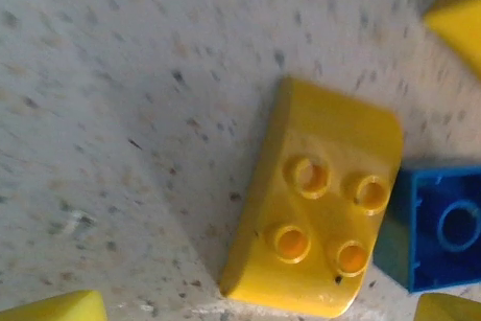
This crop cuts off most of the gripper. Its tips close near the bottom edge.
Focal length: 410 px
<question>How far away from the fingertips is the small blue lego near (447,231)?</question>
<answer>Approximately 2.1 in.</answer>
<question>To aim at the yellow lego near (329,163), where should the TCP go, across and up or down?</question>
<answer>Right by 0.6 in, then up by 1.1 in.</answer>
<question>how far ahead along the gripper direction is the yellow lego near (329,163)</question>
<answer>Approximately 0.7 in.</answer>
